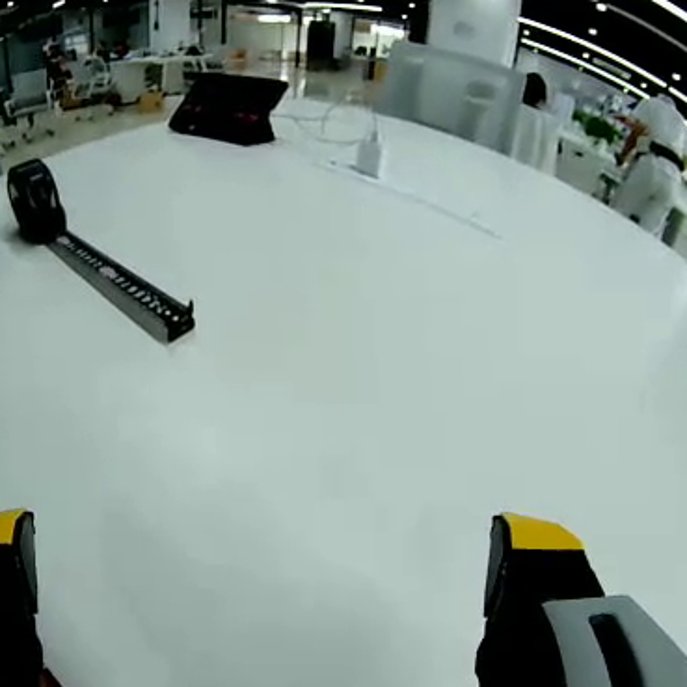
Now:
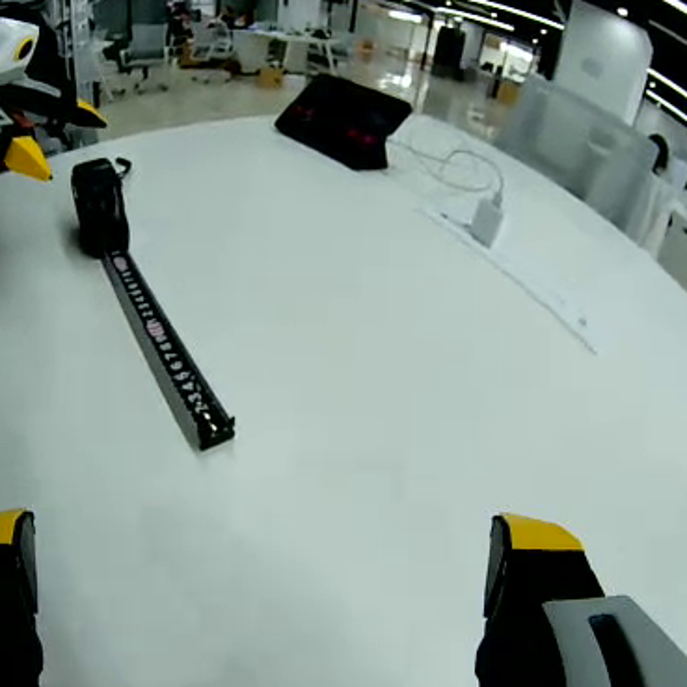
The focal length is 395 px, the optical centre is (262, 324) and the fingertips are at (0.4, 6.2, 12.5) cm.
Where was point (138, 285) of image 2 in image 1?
[83, 249]
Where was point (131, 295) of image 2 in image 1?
[80, 257]
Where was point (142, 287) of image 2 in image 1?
[87, 249]
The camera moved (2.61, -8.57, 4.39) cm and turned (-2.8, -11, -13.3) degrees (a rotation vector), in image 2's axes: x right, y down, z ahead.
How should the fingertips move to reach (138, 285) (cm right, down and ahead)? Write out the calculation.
Same point in image 1: (83, 249)
Lens distortion: too large to triangulate
Depth ≈ 32.6 cm
Right of the camera ≈ -10.6 cm
Down from the camera ≈ -3.3 cm
Offset = (right, down, depth) − fingertips = (-10.6, -3.3, 32.6) − (0.4, 6.2, 12.5) = (-11.0, -9.5, 20.1) cm
If I closed now, would that point be between the fingertips? no
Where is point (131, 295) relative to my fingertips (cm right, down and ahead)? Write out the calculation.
Same point in image 1: (80, 257)
Lens distortion: too large to triangulate
Depth ≈ 31.7 cm
Right of the camera ≈ -11.0 cm
Down from the camera ≈ -2.5 cm
Offset = (right, down, depth) − fingertips = (-11.0, -2.5, 31.7) − (0.4, 6.2, 12.5) = (-11.4, -8.7, 19.2) cm
If I closed now, would that point be between the fingertips? no
